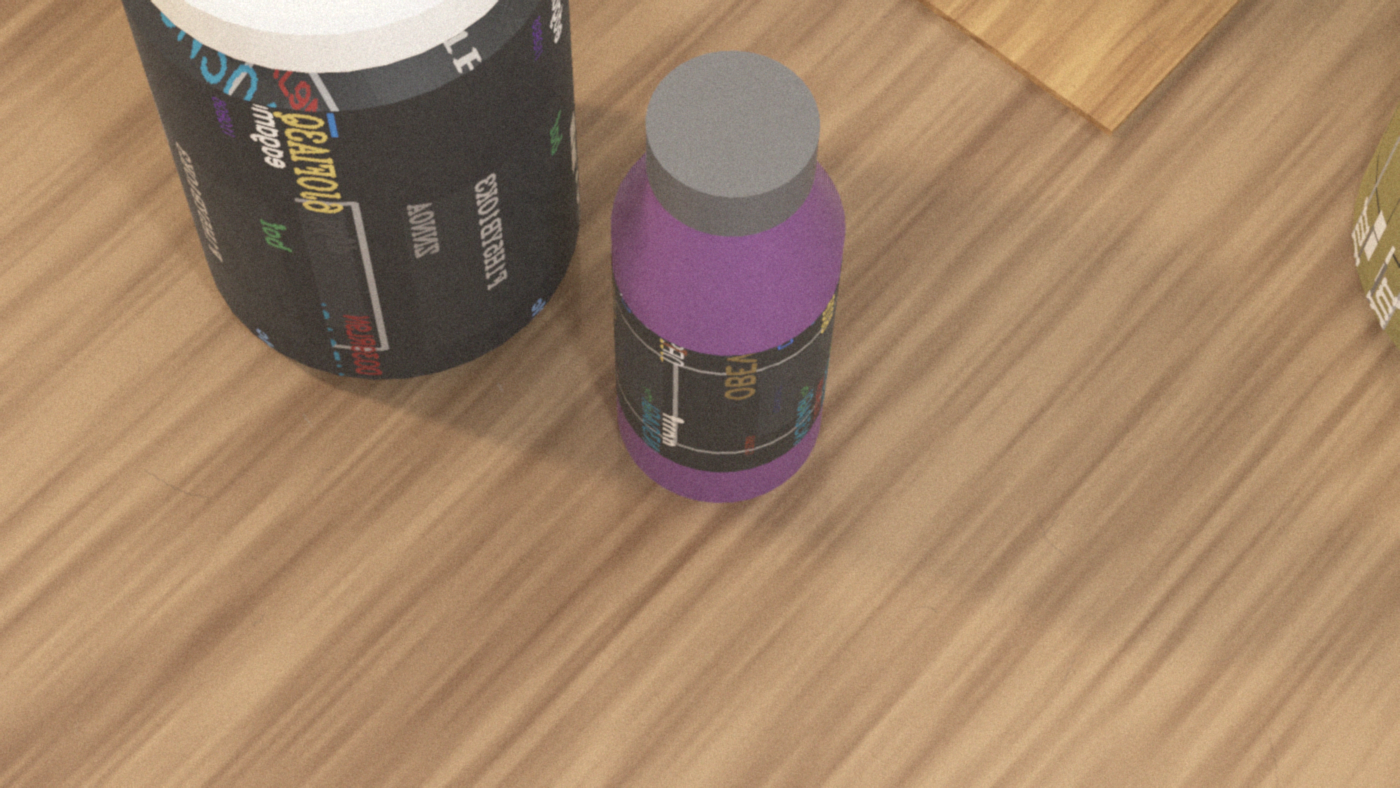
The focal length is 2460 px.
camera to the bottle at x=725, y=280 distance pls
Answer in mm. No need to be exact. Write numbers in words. four hundred thirty-four millimetres
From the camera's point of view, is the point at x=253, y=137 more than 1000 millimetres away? no
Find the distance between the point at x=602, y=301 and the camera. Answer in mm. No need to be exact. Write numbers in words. five hundred thirty-one millimetres
